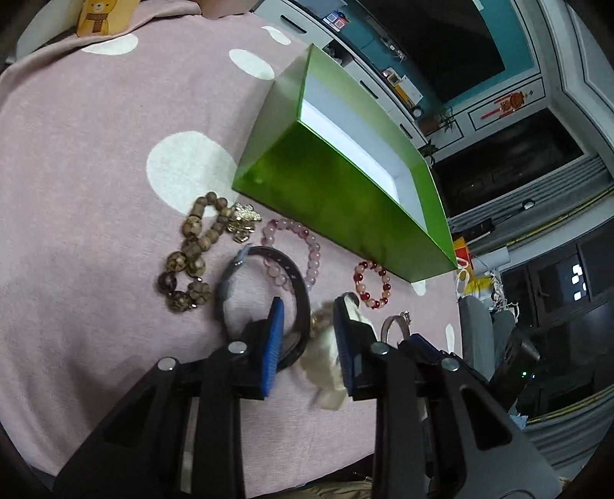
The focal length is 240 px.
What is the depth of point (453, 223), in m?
2.20
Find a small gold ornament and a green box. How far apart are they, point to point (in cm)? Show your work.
Small gold ornament: pixel (241, 224), depth ≈ 14.5 cm
Green box: pixel (303, 153), depth ≈ 12.8 cm
Offset in the image plane ≈ 5.5 cm
Depth offset = 14.5 − 12.8 = 1.7 cm
Total distance = √(offset in the image plane² + depth offset²) = √(5.5² + 1.7²) = 5.8 cm
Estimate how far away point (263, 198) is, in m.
0.17
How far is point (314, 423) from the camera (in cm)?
13.4
